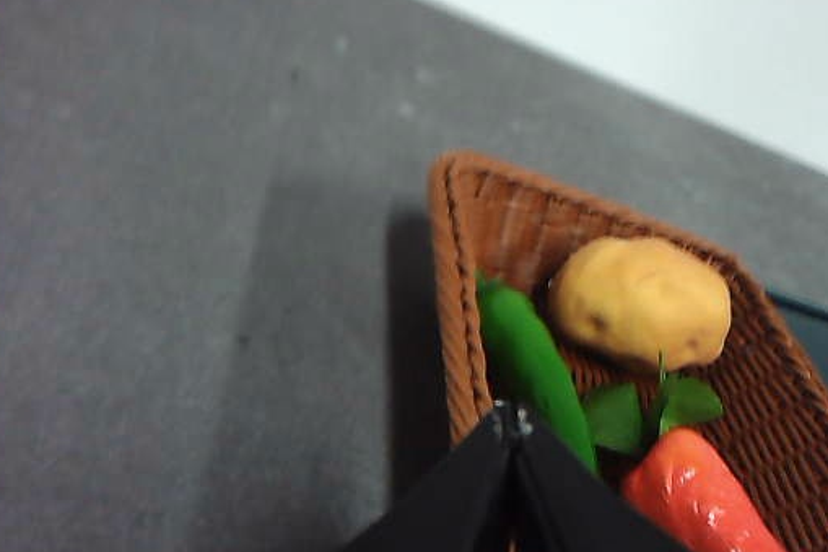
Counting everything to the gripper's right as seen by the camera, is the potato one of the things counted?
Yes
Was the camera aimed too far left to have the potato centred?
Yes
